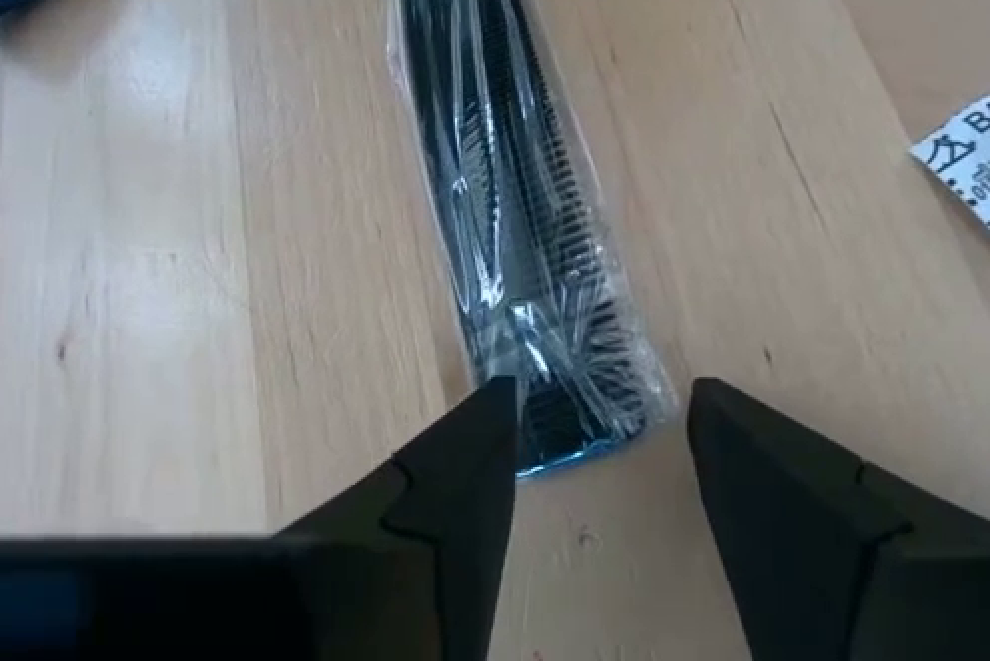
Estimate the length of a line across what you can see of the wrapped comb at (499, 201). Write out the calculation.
Real span ~ 3.3 cm
Edge pixels: (440, 222), (591, 169)
Span in the image = sqrt((591 - 440)**2 + (222 - 169)**2) = 160 px
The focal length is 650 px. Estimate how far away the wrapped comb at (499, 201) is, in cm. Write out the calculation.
Depth = focal length * real span / span in the image = 650 * 3.3 / 160 = 13.4 cm
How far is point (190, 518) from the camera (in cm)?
14.3
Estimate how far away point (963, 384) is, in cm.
9.7
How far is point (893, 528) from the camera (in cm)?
6.2
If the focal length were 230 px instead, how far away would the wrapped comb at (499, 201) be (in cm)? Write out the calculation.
Depth = focal length * real span / span in the image = 230 * 3.3 / 160 = 4.7 cm
